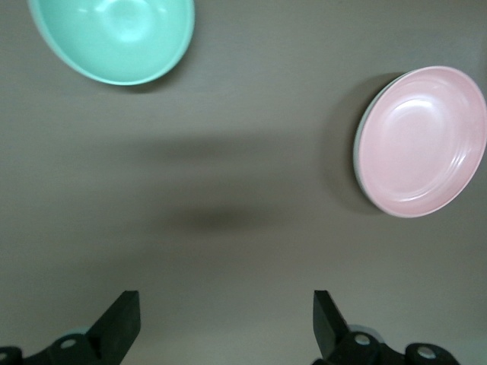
### Gripper needs to go left or right to reach the green bowl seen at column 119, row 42?
Left.

### What is the fingertip distance to the pink plate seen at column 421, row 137?
38 centimeters.

### What's the along-axis gap between the gripper tips and the green bowl?
16 centimeters.

### To line the tool tip up with the green bowl, do you move up or down in the image?
Up.

